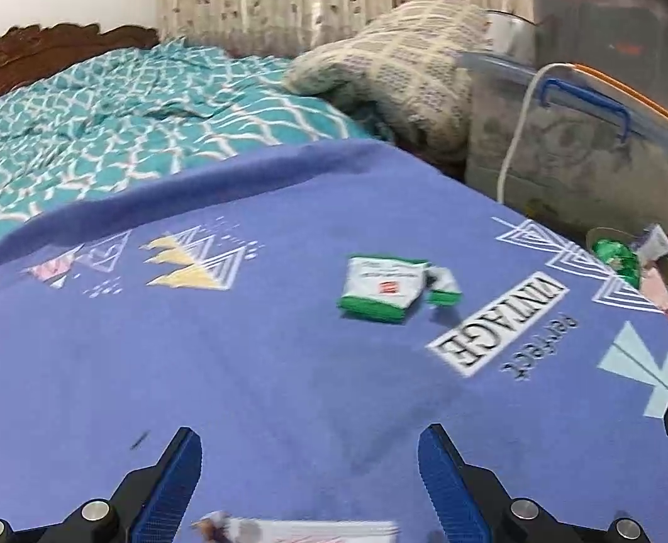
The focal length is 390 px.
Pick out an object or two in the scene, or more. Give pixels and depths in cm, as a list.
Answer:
- cream patterned blanket (411, 61): 65.9 cm
- bed (8, 395): 19.2 cm

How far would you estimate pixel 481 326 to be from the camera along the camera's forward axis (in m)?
0.265

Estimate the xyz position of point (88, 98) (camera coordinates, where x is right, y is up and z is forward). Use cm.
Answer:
(-105.0, 82.5, 133.5)

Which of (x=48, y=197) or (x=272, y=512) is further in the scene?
(x=48, y=197)

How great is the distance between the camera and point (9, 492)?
13.3 cm

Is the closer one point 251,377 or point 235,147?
point 251,377

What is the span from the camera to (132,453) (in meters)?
0.170

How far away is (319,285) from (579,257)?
0.284 m

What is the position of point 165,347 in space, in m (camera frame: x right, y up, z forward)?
(-0.115, -0.049, 0.240)

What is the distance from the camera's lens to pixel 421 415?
0.201 meters

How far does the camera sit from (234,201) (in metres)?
0.464

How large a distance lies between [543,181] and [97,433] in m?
0.699

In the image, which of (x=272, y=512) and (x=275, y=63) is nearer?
(x=272, y=512)

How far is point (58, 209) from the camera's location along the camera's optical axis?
0.386 meters

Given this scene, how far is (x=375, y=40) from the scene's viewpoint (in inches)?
27.99

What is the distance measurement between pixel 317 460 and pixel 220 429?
5.6 cm

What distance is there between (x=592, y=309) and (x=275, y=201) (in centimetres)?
36.1

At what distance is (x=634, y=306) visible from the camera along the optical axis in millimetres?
294
